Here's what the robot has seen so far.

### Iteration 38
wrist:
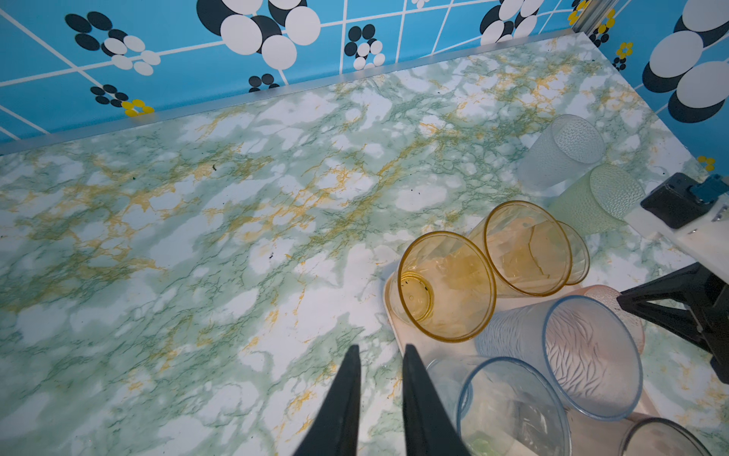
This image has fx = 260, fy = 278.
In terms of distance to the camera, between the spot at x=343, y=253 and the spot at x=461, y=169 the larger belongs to the spot at x=461, y=169.
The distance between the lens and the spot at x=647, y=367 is 340 mm.

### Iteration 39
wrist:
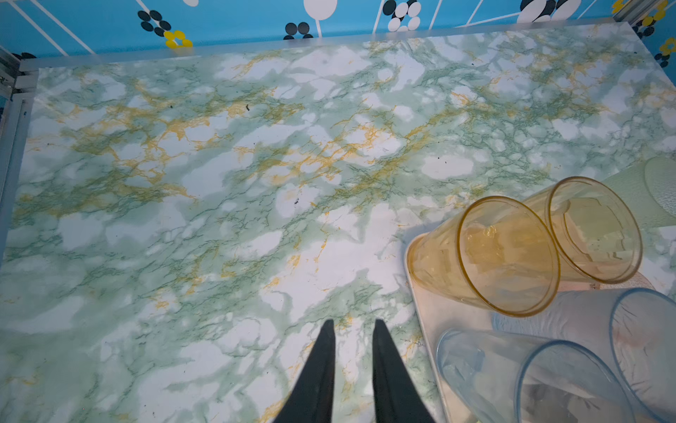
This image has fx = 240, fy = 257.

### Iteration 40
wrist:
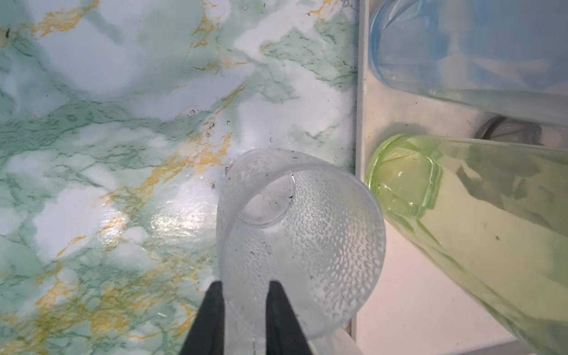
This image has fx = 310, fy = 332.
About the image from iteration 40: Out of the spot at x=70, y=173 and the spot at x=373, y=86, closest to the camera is the spot at x=70, y=173.
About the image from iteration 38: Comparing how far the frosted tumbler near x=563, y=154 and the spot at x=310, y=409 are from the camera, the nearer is the spot at x=310, y=409.
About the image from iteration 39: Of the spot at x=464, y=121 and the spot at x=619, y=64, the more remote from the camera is the spot at x=619, y=64.
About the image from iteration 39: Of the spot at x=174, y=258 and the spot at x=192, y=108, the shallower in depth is the spot at x=174, y=258.
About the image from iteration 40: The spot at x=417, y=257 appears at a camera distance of 263 mm.
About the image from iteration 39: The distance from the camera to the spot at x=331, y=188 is 330 mm.
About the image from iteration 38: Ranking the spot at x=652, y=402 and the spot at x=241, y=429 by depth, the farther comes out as the spot at x=652, y=402.
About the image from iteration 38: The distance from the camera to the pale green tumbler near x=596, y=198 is 312 mm.
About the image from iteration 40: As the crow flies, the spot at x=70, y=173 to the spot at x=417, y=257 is 250 mm.
